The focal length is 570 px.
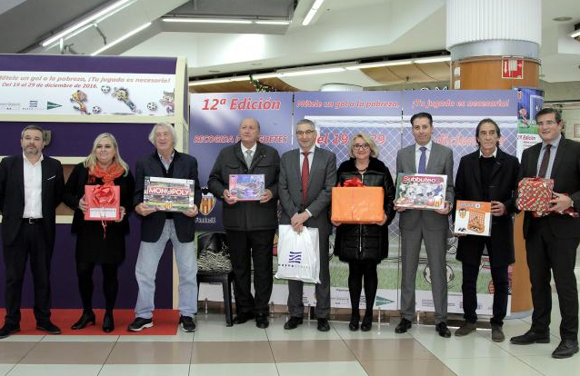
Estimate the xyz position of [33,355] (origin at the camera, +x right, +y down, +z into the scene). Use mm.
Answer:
(-1811, 1183, 4046)

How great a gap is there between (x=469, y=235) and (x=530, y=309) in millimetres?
1600

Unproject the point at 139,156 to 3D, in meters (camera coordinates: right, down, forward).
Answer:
(-1.37, -0.29, 5.24)

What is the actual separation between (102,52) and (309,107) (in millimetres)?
6220

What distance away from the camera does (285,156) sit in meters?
4.87

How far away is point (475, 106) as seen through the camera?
5.23 m

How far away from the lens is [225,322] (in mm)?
5075

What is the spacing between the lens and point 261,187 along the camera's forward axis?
4.72 meters

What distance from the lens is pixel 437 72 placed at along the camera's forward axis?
1291 centimetres

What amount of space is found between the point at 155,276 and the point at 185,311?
54 centimetres

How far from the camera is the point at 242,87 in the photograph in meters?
15.4

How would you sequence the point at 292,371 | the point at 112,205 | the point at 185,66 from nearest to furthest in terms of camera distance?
the point at 292,371 < the point at 112,205 < the point at 185,66

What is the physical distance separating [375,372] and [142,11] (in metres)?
7.23

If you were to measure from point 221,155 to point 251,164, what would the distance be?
0.29 meters

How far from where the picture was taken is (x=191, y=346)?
4.33m

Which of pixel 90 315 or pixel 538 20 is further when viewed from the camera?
pixel 538 20

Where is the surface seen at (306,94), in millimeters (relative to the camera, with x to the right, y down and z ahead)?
(158, -878, 5402)

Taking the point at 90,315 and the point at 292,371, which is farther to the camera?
the point at 90,315

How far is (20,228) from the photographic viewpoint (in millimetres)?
4453

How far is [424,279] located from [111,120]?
125 inches

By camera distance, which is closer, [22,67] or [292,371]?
[292,371]

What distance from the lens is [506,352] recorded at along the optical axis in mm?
4298

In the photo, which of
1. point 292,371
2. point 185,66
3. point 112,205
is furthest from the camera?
point 185,66
